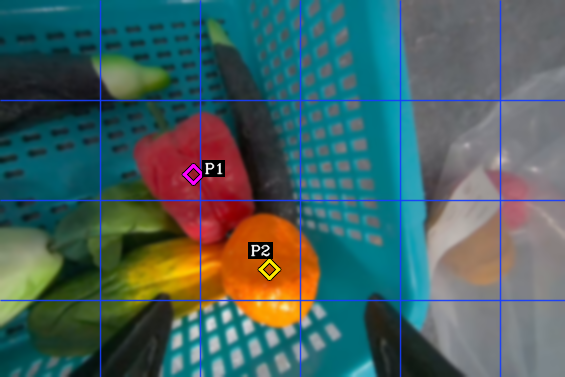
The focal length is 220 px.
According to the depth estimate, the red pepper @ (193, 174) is one hundred nineteen millimetres from the camera.
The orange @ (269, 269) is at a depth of one hundred twelve millimetres.
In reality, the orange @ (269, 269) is fifty-six millimetres wide.
